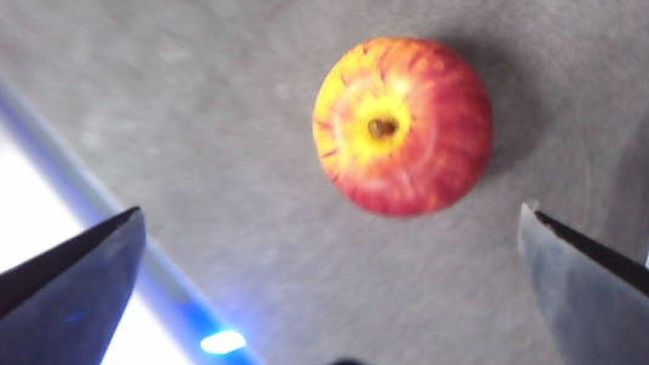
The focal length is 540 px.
Relative to the end effector, the apple falls on the right.
Along the tool axis, the apple sits beyond the tool tip by 7.0 centimeters.
